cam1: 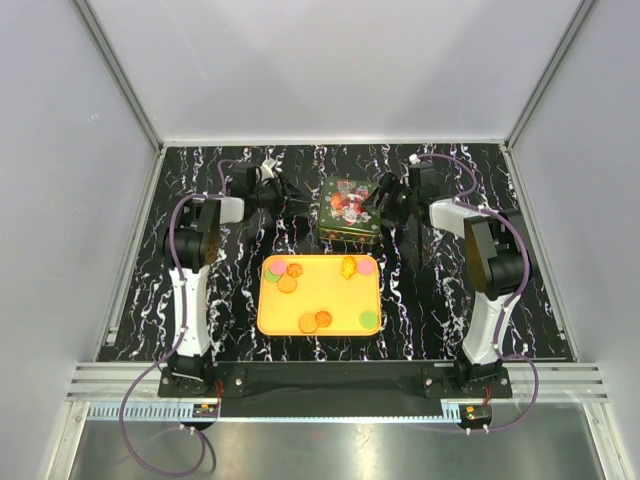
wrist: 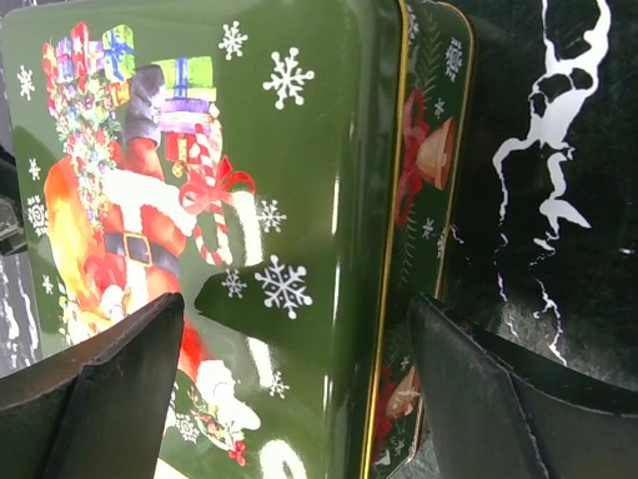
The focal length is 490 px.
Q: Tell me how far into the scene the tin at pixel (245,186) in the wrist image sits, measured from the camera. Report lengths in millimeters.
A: 131
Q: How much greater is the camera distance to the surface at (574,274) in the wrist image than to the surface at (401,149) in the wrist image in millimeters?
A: 21
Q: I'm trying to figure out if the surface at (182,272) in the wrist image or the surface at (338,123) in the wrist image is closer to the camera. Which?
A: surface at (338,123) in the wrist image
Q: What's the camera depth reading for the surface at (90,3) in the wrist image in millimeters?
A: 154
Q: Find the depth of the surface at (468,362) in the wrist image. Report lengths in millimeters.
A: 99
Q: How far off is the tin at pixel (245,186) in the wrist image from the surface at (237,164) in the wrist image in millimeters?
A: 6
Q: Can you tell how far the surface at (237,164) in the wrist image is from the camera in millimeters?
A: 131
